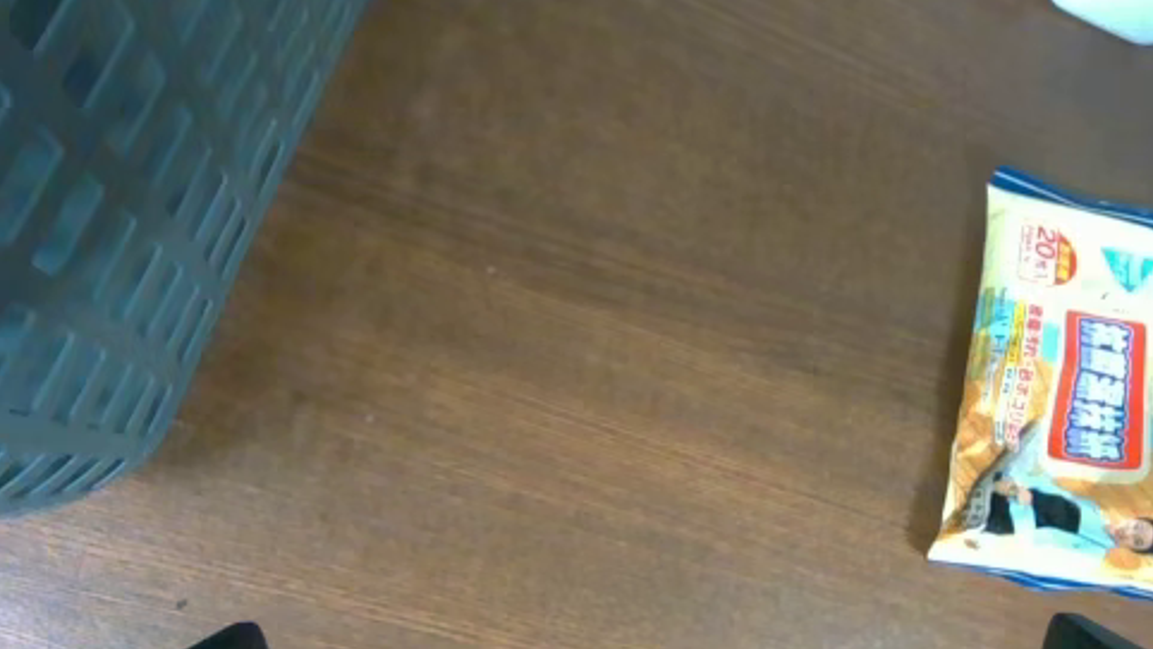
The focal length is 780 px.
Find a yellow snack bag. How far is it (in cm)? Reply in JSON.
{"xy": [1060, 520], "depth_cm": 38.1}
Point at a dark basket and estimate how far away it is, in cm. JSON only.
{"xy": [111, 75], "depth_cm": 18.6}
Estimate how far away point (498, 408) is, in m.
0.369
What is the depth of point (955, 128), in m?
0.455
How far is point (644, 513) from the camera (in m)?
0.373
